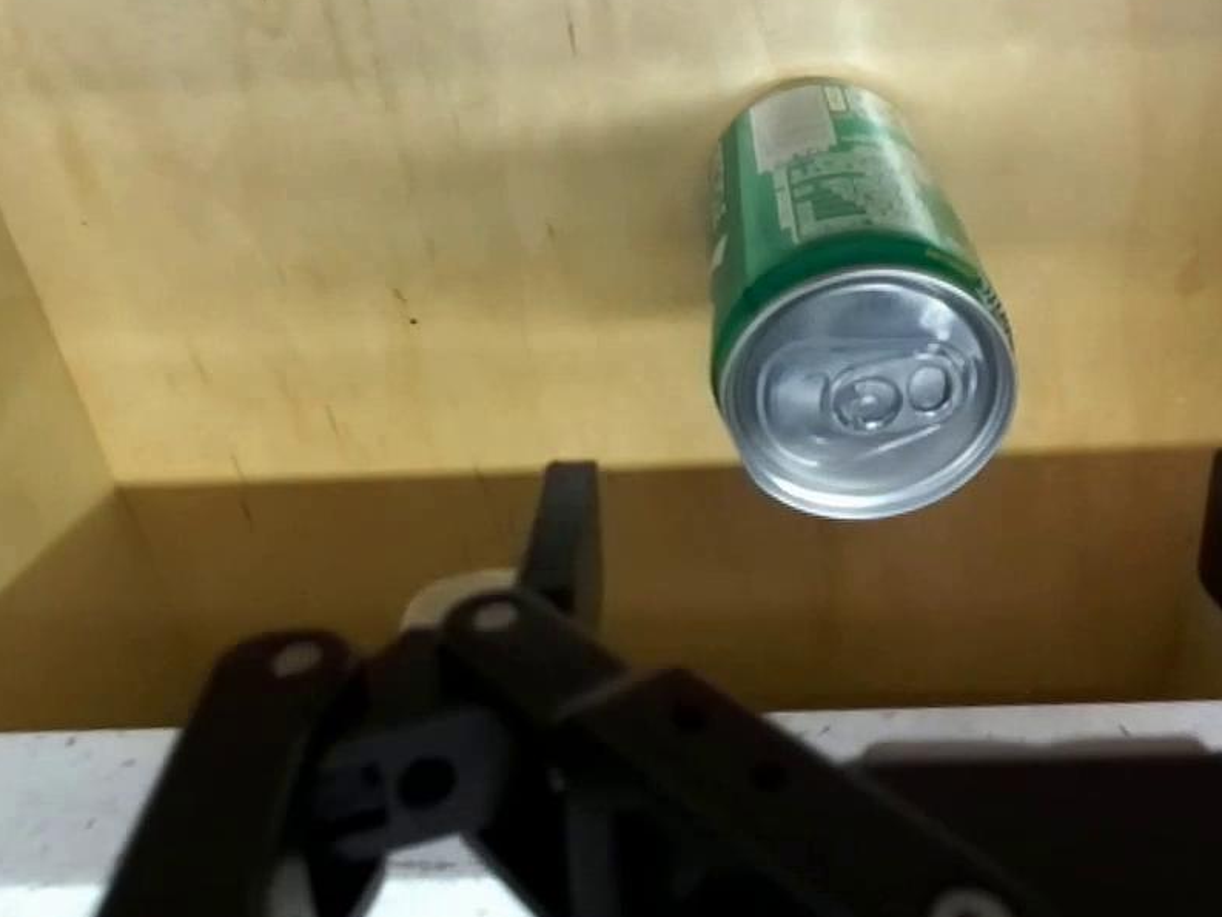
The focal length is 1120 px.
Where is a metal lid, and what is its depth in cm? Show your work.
Location: (869, 375)
Opposite edges: (740, 448), (1003, 334)
Size in pixels = √((1003 − 740)² + (448 − 334)²) = 287 px
Real size ≈ 5.2 cm
Distance from the camera = focal length × real size ÷ size in pixels = 1120 × 5.2 ÷ 287 = 20.3 cm
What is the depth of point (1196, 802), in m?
0.087
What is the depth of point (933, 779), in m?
0.090
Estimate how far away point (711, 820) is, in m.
0.079
